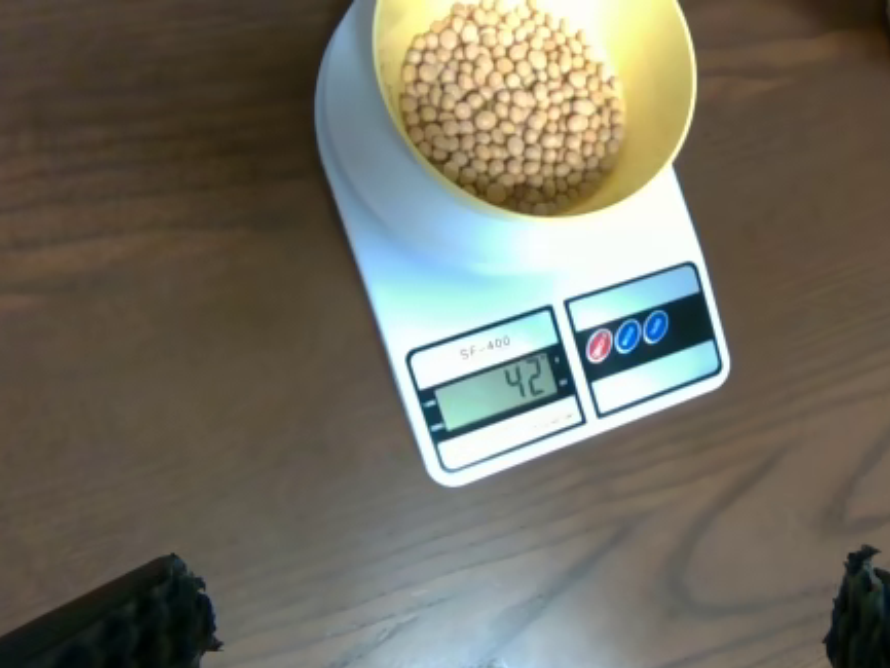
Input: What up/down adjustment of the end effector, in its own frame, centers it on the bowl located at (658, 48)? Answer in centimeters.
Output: 7.1 cm up
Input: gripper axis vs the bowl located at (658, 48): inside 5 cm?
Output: No
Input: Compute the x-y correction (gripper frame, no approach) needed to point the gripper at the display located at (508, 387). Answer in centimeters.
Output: 0.7 cm left, 6.3 cm down
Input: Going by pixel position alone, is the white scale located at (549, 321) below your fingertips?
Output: No
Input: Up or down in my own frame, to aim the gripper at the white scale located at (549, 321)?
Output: Down
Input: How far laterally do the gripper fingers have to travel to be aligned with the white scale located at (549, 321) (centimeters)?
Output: 1.1 cm right
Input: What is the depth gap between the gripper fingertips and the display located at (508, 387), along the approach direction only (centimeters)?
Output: 18.7 cm
